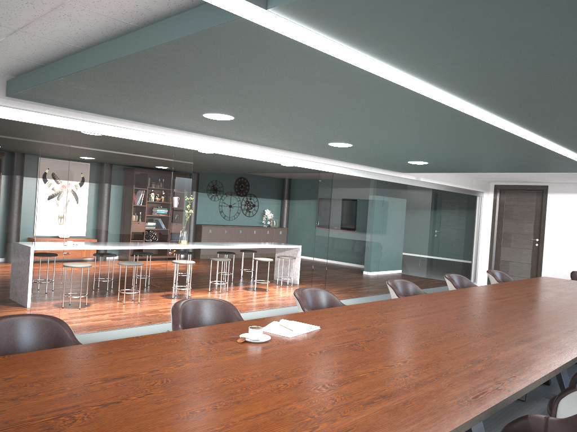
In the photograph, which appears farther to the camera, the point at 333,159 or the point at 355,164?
the point at 355,164

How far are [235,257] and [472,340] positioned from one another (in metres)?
10.5

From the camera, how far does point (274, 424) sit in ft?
4.66

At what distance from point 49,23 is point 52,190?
6.41ft

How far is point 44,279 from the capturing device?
165 inches

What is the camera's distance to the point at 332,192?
6863 mm

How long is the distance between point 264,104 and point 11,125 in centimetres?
208

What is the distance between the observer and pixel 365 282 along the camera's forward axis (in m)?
7.56

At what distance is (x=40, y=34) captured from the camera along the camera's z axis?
9.01 ft

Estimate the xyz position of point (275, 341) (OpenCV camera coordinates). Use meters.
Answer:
(-0.06, 0.58, 2.32)

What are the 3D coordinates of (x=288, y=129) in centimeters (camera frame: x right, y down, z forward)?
(0, -77, 440)

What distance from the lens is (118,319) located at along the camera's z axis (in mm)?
4687

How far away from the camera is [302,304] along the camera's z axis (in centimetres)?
341

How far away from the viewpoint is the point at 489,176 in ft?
30.3

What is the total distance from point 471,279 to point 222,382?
31.0 feet

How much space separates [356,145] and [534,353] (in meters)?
3.12

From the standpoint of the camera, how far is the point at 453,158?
5.68 meters

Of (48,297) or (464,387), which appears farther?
(48,297)

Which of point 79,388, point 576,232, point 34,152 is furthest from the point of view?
point 576,232

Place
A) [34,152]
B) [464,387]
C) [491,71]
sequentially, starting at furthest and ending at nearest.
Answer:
[34,152] > [491,71] > [464,387]

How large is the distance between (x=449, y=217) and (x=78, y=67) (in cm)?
782

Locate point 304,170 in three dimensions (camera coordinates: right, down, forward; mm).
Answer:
(282, -798, 8787)

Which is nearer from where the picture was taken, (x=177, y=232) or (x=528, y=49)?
(x=528, y=49)
